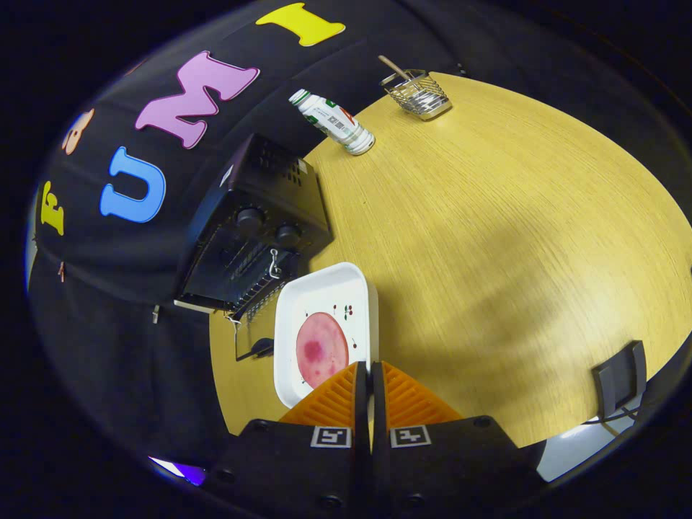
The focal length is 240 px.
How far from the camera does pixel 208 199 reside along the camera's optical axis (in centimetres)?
34.4

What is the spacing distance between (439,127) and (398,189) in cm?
16.2

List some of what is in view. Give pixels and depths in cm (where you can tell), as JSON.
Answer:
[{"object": "small black stand", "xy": [619, 375]}, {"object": "white bottle", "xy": [332, 120], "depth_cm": 34.7}, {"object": "food", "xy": [321, 349]}, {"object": "white square plate", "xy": [357, 285]}, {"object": "toaster oven", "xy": [251, 238], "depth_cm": 32.0}, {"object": "wire basket", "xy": [419, 95]}]

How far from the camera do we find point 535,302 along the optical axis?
0.547 feet

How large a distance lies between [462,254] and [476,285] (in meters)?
0.04

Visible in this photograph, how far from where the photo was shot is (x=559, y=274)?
0.16 metres

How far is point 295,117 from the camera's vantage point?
595 mm

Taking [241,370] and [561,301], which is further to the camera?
[241,370]

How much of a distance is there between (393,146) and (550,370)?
0.44 m

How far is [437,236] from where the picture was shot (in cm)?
26.4

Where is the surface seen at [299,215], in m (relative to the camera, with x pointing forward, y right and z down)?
(0.319, -0.065, -0.069)

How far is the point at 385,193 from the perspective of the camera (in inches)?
13.58

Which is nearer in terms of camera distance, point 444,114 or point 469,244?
point 469,244

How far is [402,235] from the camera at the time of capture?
298mm

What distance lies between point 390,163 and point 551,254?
0.29 m

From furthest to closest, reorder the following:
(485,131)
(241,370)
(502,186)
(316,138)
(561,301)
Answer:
1. (316,138)
2. (241,370)
3. (485,131)
4. (502,186)
5. (561,301)

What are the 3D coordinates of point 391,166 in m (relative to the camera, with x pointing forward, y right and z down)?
(0.358, 0.072, -0.177)

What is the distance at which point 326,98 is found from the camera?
56.2cm
